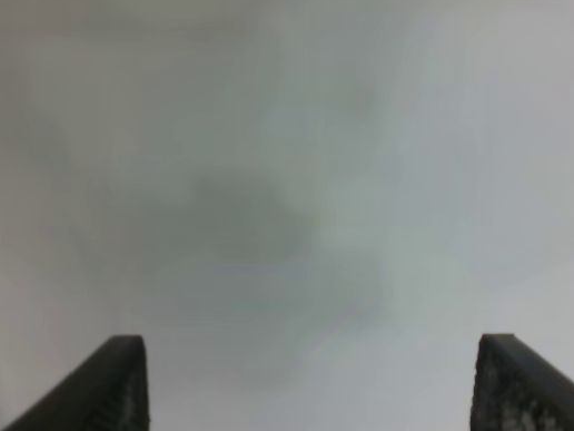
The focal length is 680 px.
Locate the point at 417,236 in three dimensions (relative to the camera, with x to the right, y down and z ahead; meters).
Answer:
(0.034, 0.006, 0.177)

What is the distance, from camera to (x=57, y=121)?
0.174 metres

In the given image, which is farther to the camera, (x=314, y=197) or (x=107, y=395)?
(x=314, y=197)

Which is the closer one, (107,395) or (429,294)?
(107,395)

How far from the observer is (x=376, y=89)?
17.7 centimetres

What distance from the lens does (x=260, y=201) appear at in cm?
17.6

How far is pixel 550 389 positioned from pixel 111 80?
0.419 feet

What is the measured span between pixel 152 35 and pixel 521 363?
0.121 m

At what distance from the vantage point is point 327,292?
6.95 inches

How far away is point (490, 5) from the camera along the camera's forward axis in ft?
0.581

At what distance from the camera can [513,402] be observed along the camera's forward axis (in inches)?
3.93

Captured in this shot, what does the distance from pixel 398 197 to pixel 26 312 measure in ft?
0.328

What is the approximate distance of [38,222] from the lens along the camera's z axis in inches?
6.86

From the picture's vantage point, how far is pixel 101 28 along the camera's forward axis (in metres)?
0.174

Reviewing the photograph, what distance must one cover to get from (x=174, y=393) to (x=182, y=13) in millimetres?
98

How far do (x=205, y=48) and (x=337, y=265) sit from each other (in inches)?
2.59

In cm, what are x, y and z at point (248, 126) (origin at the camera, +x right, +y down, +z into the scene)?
(-1.0, -2.3, 17.6)

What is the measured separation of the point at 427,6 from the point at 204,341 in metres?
0.104

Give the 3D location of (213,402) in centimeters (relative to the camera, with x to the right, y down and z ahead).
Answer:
(-1.9, 4.8, 17.6)

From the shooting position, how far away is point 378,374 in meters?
0.177
